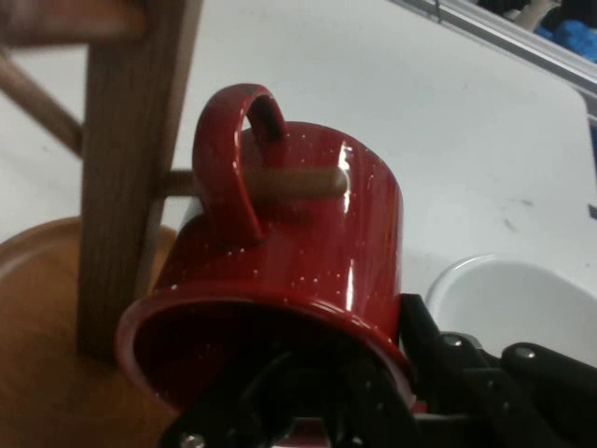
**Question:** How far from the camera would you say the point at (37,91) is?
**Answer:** Roughly 0.171 meters.

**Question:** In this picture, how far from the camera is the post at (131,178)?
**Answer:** Roughly 0.167 meters.

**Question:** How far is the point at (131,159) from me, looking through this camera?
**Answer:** Roughly 0.161 meters.

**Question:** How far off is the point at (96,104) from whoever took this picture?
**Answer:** Roughly 0.147 meters.

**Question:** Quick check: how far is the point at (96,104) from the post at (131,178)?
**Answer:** Roughly 0.027 meters.

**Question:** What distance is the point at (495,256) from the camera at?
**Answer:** Roughly 0.328 meters.

